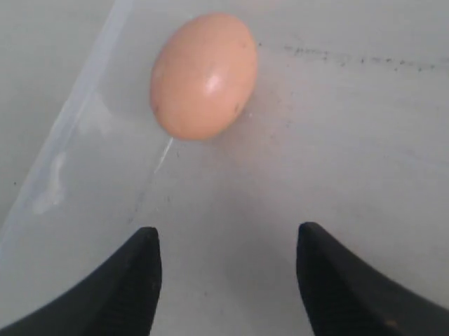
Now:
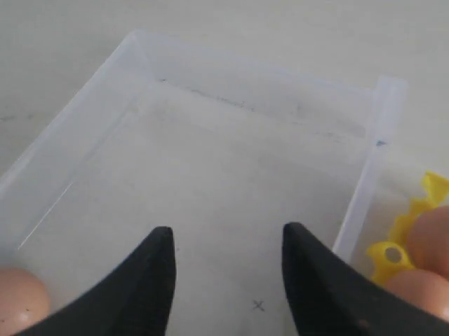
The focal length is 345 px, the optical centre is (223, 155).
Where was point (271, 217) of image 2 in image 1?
out of view
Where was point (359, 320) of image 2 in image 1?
on the gripper
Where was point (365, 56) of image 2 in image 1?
out of view
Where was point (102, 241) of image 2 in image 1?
out of view
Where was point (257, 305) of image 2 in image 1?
out of view
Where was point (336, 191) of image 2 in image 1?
out of view
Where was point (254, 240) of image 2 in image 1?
out of view
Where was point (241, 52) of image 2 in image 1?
out of view
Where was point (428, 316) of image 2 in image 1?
on the gripper
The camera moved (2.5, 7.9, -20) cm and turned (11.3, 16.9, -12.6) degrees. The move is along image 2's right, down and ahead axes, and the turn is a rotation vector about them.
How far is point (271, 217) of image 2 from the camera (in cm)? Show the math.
In image 1: out of view, so can't triangulate
Depth by eye ≈ 28.5 cm
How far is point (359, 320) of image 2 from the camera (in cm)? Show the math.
In image 1: it moves with the camera, so can't triangulate
Depth by eye ≈ 6.3 cm
